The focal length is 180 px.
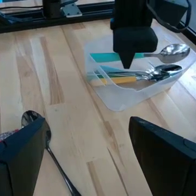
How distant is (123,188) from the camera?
0.279 metres

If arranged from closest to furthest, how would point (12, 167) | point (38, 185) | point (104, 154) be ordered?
point (12, 167) < point (38, 185) < point (104, 154)

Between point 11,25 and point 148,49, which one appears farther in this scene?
point 11,25

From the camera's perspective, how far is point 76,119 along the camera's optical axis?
0.340m

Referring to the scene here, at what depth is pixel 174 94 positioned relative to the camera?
1.358 feet

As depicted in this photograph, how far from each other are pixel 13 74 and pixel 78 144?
223mm

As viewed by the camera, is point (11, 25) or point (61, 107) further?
point (11, 25)

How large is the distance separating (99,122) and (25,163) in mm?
277

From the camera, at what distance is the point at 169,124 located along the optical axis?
36.3cm

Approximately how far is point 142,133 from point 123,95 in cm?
24.3

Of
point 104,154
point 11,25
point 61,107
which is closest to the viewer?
point 104,154

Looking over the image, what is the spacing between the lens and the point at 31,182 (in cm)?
7.8

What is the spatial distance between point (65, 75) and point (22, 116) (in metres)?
0.146

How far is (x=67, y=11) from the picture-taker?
1.735 feet

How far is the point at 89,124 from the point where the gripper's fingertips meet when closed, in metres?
0.230

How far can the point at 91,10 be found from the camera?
579mm

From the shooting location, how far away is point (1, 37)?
463 mm

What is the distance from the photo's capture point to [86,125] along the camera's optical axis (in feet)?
1.099

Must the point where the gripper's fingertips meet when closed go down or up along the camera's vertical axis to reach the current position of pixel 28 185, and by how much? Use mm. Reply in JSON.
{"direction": "down", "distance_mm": 21}

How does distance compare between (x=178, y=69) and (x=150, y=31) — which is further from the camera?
(x=178, y=69)

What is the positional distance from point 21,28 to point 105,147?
41.2 cm

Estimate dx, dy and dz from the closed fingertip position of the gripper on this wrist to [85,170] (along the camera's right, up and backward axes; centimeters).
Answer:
(-1.7, -9.9, -17.6)

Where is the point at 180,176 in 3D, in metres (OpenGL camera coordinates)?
(0.029, -0.028, -0.068)

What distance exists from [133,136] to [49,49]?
0.407 metres

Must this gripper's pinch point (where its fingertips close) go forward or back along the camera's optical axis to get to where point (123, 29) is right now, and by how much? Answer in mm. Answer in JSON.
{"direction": "forward", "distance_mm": 164}

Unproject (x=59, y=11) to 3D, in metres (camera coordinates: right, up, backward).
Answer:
(-0.114, 0.253, -0.504)

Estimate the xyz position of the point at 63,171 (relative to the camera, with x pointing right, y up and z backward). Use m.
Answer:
(-0.056, -0.117, -0.277)
